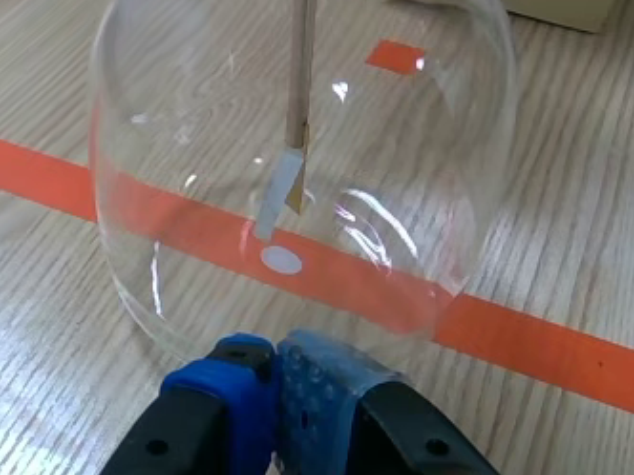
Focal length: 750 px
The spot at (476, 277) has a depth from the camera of 22 cm.
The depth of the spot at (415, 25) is 27 cm.
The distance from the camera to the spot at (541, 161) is 26 cm.
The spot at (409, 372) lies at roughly 19 cm from the camera.
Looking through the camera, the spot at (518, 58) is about 30 cm away.
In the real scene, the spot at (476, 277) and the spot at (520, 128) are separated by 7 cm, point to point.
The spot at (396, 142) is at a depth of 25 cm.
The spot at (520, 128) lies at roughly 27 cm from the camera.
